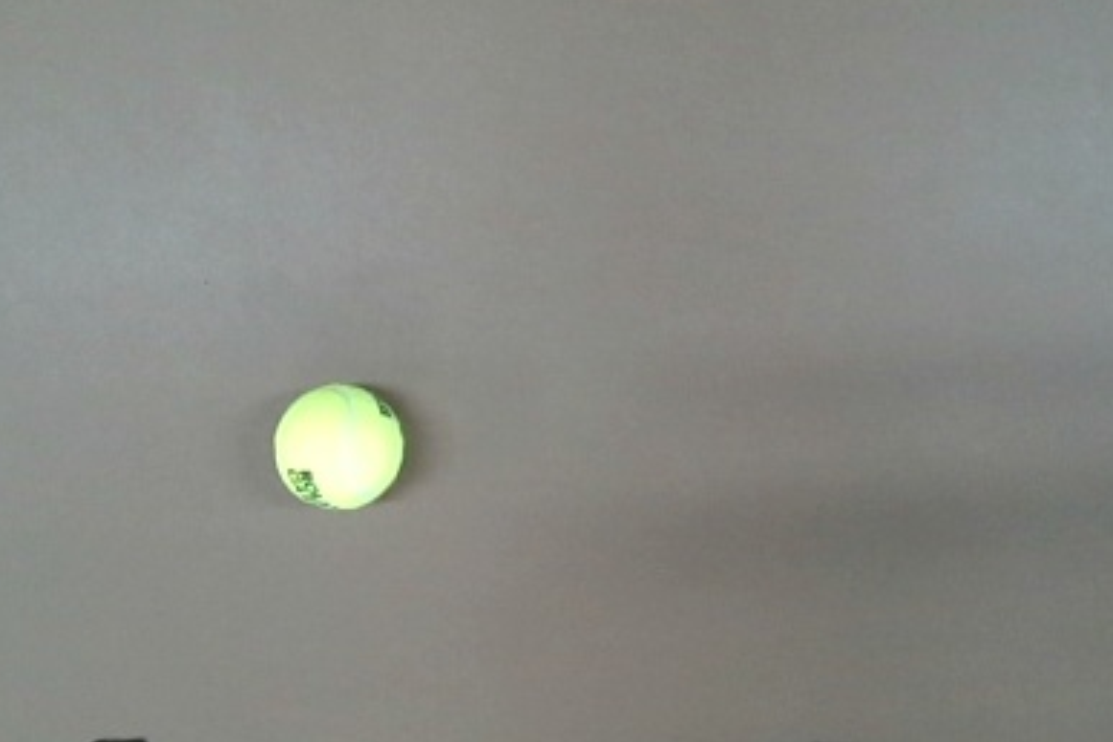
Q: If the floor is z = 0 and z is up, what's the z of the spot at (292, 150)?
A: 0.000 m
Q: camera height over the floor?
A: 0.635 m
